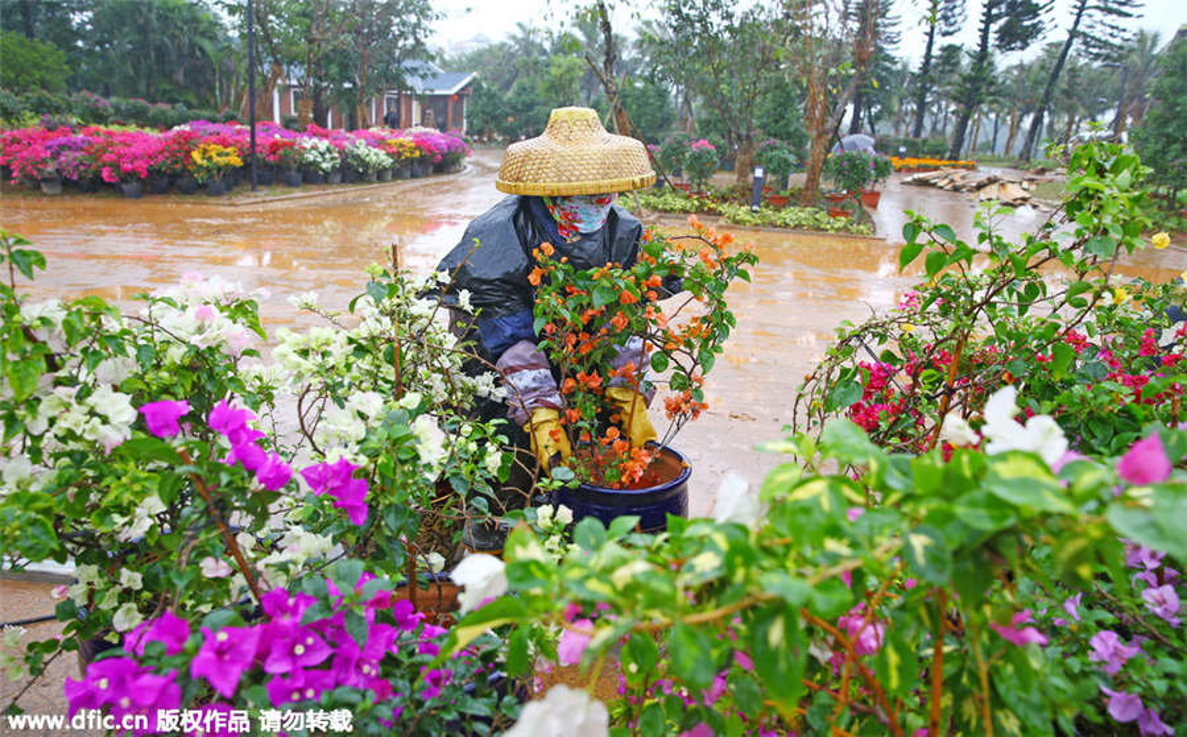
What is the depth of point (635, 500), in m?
2.129
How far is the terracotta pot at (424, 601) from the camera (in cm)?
192.7
